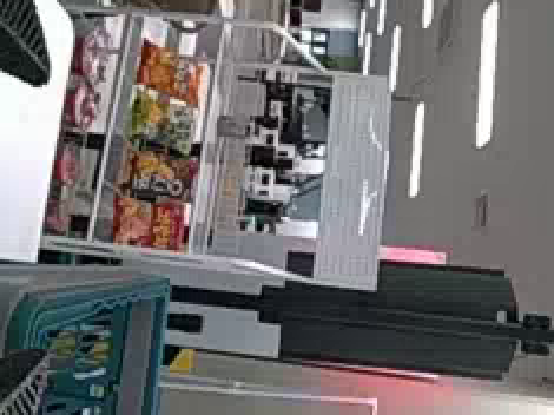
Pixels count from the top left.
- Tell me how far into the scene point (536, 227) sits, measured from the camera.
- About 3.30 meters
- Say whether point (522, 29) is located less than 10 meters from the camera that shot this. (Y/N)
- Y
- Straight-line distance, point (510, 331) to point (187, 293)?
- About 0.95 meters
